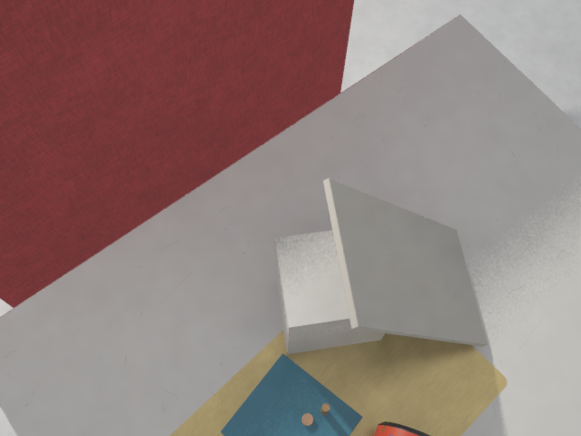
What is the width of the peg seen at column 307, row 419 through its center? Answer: 12 mm
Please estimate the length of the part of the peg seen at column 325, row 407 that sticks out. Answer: 30 mm
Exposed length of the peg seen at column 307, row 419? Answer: 8 mm
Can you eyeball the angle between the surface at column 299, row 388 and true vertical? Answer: 90 deg
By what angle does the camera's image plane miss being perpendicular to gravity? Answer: 23 deg
